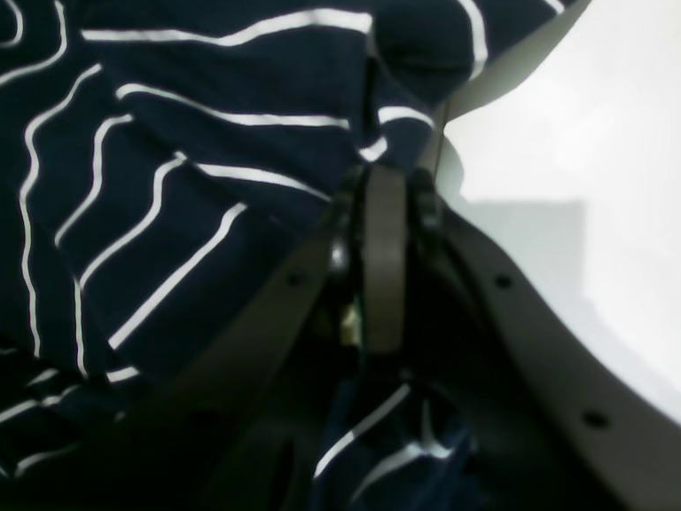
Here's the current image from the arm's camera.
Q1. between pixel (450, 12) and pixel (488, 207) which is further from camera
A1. pixel (488, 207)

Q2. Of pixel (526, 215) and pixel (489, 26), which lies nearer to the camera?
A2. pixel (489, 26)

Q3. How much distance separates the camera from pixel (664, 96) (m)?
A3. 0.142

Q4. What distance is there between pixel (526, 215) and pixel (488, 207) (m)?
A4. 0.014

